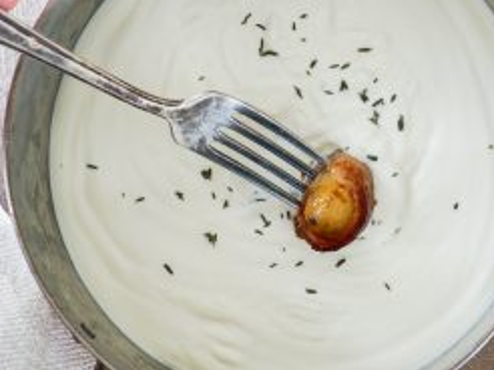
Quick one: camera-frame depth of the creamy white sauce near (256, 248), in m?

0.754 m

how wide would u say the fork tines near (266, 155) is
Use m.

0.025 m

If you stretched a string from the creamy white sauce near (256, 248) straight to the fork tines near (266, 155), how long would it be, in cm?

4.3 cm

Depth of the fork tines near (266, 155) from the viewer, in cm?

73.4 cm

